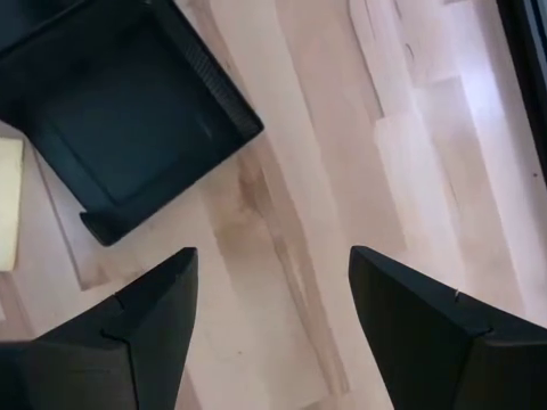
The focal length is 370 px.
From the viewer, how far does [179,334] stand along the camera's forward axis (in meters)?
0.08

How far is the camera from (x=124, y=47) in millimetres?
223

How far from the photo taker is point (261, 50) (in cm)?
25.1

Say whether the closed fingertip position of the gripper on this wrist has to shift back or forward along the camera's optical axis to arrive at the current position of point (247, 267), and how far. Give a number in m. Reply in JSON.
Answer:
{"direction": "forward", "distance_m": 0.137}

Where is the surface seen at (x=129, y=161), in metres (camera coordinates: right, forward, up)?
(-0.090, 0.224, 0.027)

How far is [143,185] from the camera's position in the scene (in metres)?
0.23

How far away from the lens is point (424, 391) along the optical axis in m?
0.07

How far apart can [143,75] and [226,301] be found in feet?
0.51

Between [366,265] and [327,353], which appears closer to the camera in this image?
[366,265]

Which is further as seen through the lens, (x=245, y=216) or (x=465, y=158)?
(x=465, y=158)

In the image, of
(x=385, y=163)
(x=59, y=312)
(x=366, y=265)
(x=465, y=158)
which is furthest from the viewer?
(x=465, y=158)

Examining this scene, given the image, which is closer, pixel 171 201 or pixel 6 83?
pixel 6 83

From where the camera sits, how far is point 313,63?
0.859 feet

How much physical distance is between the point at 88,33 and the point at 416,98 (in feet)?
0.75

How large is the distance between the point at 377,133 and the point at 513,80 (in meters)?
0.13

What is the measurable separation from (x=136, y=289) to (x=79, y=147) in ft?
0.57

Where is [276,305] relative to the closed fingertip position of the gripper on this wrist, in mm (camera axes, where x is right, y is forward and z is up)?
(-1, 143, -50)

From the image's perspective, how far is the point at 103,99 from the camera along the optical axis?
0.22 metres

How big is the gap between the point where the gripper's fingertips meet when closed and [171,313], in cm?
4.1

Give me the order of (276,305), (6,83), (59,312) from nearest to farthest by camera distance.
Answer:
(6,83) < (59,312) < (276,305)

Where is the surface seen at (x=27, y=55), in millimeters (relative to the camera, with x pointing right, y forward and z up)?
(-120, 171, 73)

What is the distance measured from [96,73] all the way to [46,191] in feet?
0.26

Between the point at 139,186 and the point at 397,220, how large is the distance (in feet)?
0.60

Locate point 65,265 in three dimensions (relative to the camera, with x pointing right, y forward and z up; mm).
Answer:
(-125, 214, -37)

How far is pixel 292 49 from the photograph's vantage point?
25.7cm

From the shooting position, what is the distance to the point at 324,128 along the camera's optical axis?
0.865ft

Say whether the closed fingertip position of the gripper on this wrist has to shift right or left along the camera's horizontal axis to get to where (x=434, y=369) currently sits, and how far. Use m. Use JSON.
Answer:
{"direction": "right", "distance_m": 0.027}
